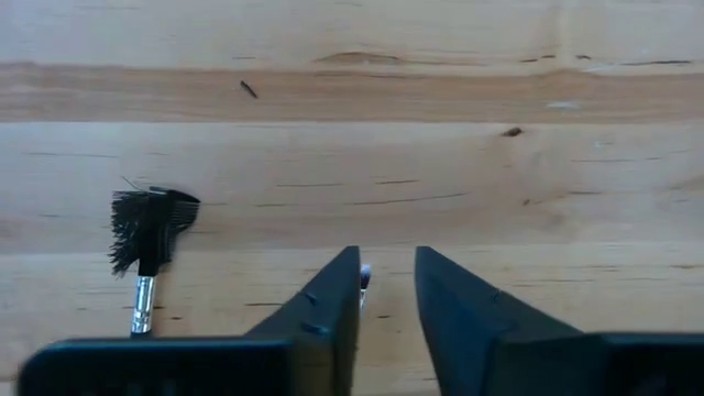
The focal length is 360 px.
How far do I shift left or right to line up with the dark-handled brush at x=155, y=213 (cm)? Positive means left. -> 7.8
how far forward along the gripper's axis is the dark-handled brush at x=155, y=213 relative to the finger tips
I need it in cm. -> 1.3
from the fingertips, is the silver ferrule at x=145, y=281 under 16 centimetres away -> yes
